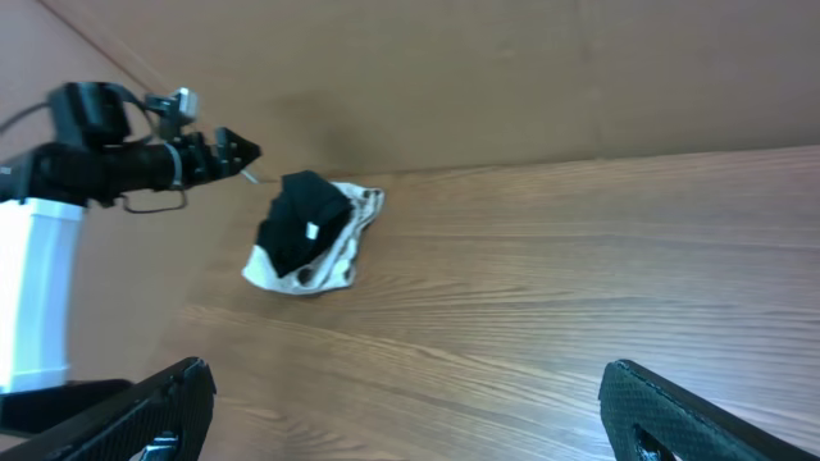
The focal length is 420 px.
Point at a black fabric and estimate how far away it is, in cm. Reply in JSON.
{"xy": [311, 202], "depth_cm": 85.8}
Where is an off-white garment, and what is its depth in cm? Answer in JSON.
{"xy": [331, 274], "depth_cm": 83.3}
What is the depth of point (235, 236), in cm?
110.8
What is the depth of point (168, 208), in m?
1.01
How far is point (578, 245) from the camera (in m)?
0.66
